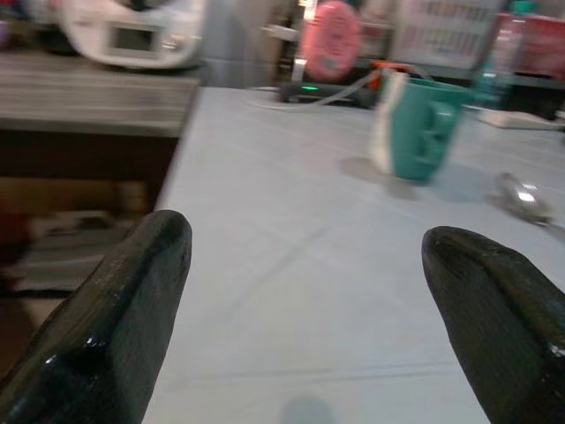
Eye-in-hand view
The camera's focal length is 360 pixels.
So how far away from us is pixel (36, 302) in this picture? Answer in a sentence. I'd estimate 904 mm.
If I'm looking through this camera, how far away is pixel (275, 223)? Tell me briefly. Roughly 280 mm.
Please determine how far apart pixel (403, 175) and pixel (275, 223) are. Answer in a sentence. I get 154 mm.
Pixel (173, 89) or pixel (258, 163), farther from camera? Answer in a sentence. Pixel (173, 89) lies farther out.
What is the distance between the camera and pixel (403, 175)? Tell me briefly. Looks like 359 mm.
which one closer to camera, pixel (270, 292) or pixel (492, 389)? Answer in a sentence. I'd say pixel (492, 389).
